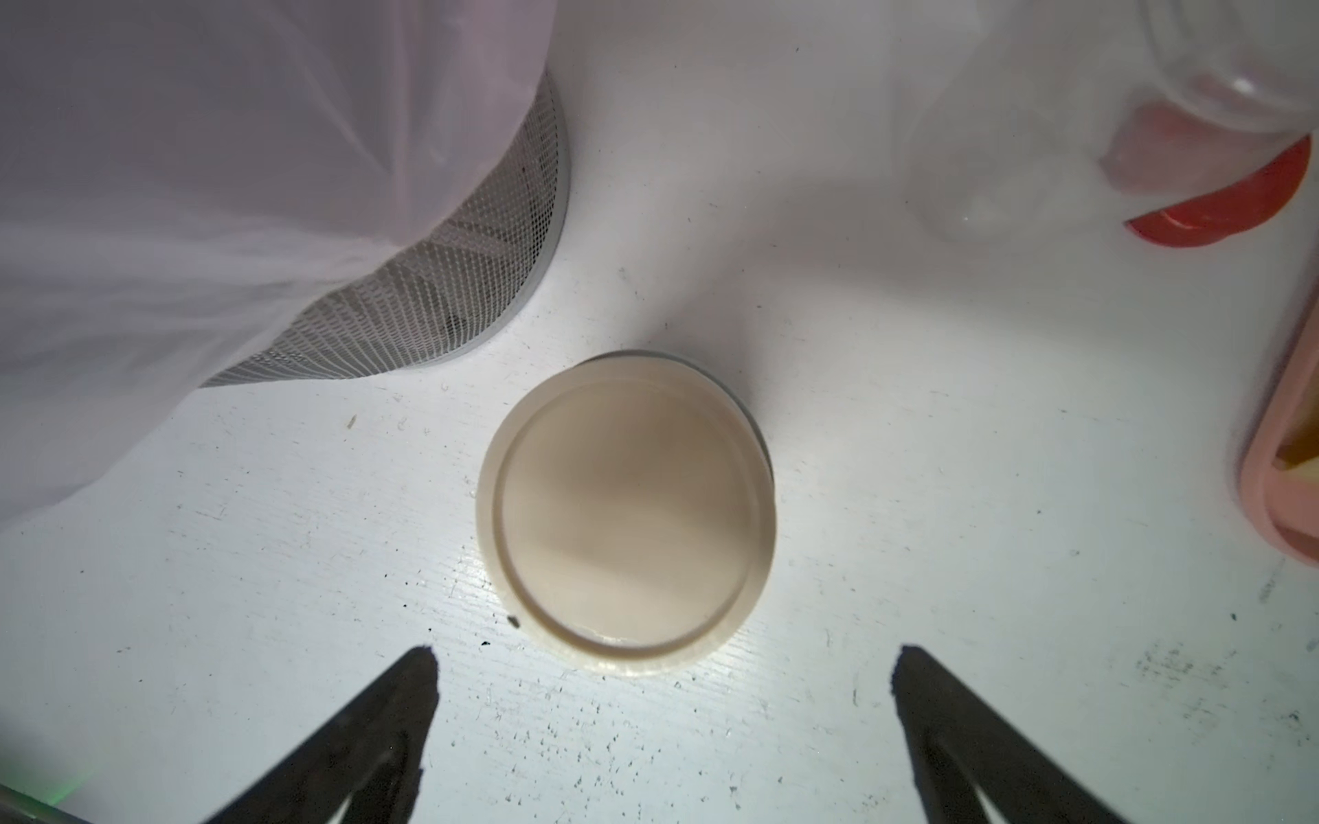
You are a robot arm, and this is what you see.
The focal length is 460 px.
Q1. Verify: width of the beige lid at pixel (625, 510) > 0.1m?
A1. No

